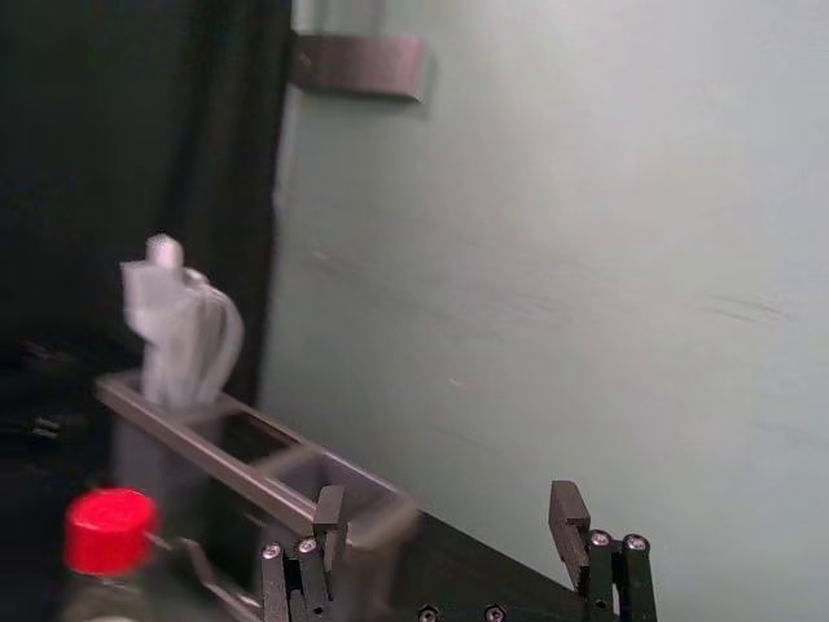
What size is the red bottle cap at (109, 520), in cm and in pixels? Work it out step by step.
Physical size ~ 3.6 cm
Edges: (108, 576), (111, 489)
Size in the image = sqrt((111 - 108)**2 + (576 - 489)**2) = 87 px
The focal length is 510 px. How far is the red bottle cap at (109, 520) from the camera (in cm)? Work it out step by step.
Depth = focal length * physical size / size in the image = 510 * 3.6 / 87 = 21.1 cm
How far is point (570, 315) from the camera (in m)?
0.741
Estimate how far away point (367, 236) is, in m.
0.895
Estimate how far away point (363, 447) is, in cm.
96.7
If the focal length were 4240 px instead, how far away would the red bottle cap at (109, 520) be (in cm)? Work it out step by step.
Depth = focal length * physical size / size in the image = 4240 * 3.6 / 87 = 175.4 cm
